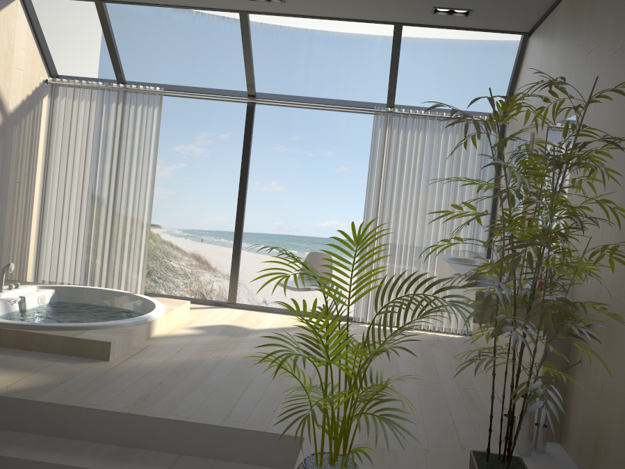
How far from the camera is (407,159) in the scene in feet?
19.2

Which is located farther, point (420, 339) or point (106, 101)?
point (106, 101)

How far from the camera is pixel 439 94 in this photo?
15693mm

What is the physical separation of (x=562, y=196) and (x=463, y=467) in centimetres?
148

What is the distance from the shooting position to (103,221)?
6.23 m

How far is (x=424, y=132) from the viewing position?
19.0 ft

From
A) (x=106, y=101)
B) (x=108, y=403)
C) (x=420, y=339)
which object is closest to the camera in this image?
(x=108, y=403)

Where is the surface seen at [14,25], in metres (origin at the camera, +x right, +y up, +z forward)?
(-2.70, 1.89, 5.57)

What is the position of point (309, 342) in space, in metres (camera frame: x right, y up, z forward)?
(-0.01, -0.43, 2.46)

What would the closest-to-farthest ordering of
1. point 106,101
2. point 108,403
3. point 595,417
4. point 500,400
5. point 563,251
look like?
1. point 563,251
2. point 595,417
3. point 108,403
4. point 500,400
5. point 106,101

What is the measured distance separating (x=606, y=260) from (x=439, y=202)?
116 inches

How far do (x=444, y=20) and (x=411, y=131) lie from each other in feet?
3.73

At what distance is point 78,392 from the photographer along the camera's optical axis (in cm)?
346

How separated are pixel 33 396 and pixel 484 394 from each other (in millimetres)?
2743

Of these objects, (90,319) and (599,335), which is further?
(90,319)

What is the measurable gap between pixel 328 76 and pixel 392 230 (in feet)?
36.2

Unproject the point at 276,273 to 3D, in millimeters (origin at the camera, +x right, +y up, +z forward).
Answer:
(-151, -163, 2586)

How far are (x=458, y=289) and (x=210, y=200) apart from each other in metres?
12.6

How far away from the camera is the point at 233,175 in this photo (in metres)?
16.2

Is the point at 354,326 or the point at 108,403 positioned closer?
the point at 108,403

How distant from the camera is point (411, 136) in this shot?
582 cm

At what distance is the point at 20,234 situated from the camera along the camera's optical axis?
609 centimetres

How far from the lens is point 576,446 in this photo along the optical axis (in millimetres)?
3097
